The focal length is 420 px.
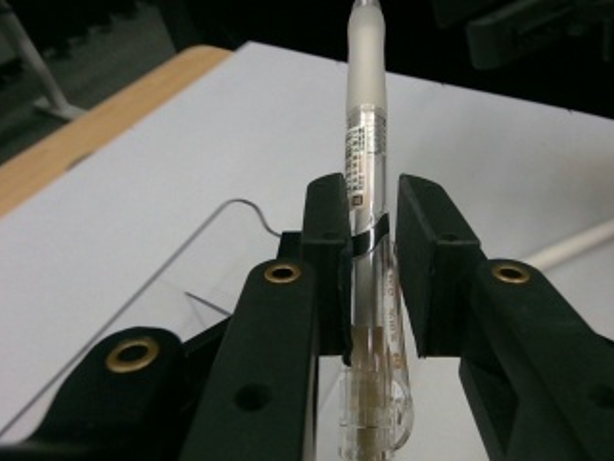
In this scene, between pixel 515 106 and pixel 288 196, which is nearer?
pixel 288 196

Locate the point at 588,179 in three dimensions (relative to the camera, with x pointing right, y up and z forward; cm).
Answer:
(22.5, 4.1, 31.4)

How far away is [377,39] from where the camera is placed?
4.45 inches

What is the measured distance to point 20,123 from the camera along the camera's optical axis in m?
1.757

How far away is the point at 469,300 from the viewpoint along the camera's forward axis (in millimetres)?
81

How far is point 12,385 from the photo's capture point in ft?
0.852

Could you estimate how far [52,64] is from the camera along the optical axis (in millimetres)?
2065

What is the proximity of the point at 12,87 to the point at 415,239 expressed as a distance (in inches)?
94.22

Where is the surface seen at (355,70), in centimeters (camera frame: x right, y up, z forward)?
(1.3, 4.2, 10.8)

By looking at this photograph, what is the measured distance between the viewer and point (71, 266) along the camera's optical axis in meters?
0.316

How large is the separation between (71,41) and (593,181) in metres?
2.475

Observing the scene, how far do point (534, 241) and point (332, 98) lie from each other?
24.4cm

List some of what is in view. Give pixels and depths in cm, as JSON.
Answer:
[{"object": "pen", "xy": [363, 145], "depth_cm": 9.8}]

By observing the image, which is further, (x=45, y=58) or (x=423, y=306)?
(x=45, y=58)

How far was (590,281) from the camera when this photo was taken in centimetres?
25.6

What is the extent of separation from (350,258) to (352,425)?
32 mm

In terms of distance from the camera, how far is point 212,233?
19.2cm
